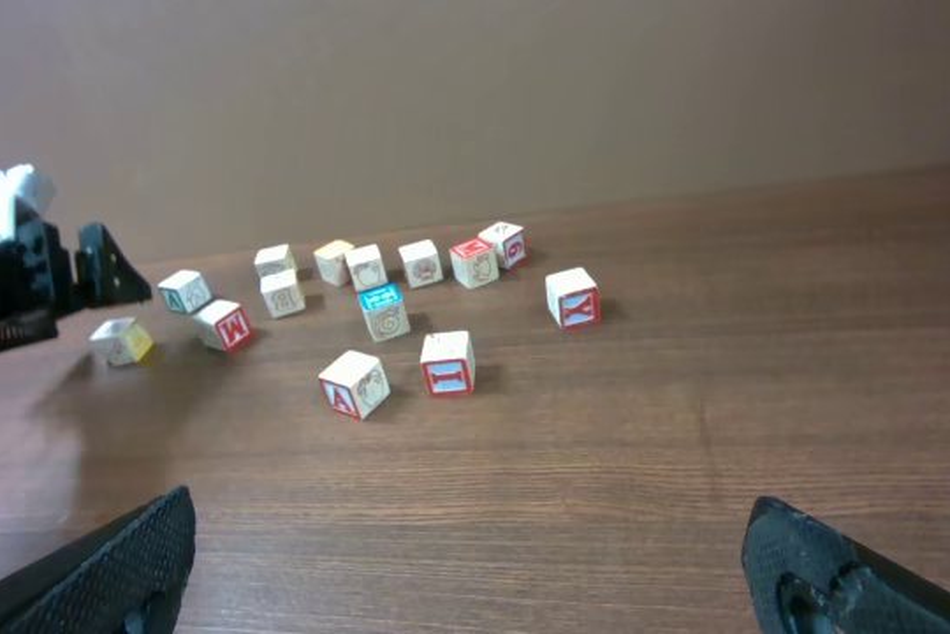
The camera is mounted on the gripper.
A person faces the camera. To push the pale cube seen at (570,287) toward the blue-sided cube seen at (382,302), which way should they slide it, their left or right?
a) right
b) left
a
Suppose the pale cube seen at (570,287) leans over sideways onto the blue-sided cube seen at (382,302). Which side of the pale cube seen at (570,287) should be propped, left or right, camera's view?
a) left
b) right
a
